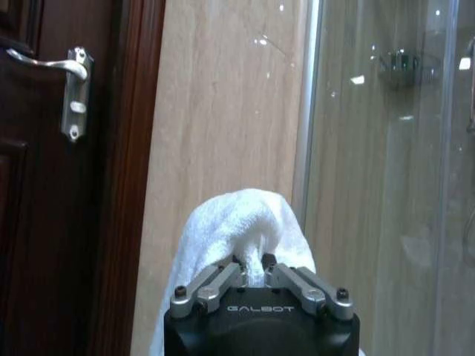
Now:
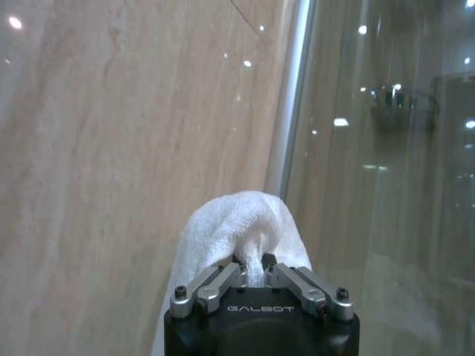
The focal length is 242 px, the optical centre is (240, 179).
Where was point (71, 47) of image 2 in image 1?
[197, 97]
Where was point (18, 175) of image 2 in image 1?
[184, 163]
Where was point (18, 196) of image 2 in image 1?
[185, 173]
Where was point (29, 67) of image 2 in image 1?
[184, 113]
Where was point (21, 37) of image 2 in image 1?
[180, 100]
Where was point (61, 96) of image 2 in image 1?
[195, 123]
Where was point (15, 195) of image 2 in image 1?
[184, 173]
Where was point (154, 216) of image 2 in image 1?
[237, 177]
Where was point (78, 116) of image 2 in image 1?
[202, 131]
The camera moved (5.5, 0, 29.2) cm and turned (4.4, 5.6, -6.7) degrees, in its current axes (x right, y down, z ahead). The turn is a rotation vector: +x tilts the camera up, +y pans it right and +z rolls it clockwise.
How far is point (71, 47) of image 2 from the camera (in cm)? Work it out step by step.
Same point in image 1: (197, 97)
Lens distortion: small, but non-square pixels can throw off triangulation
Estimated depth ≈ 28.4 cm
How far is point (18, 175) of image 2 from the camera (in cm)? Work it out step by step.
Same point in image 1: (184, 163)
Lens distortion: small
Without the rotation = (184, 163) rotated by (-4.4, -5.6, 6.7) degrees = (160, 173)
Disparity in x = 160 − 18 = 142 px
Pixels from centre = 160 − 240 = -80 px
Depth = (focal length × move right − pixels from centre × move ahead) ÷ disparity = (242 × 5.5 − (-80) × 29.2) ÷ 142 = (1331 − (-2336)) ÷ 142 = 3667 ÷ 142 = 25.8 cm
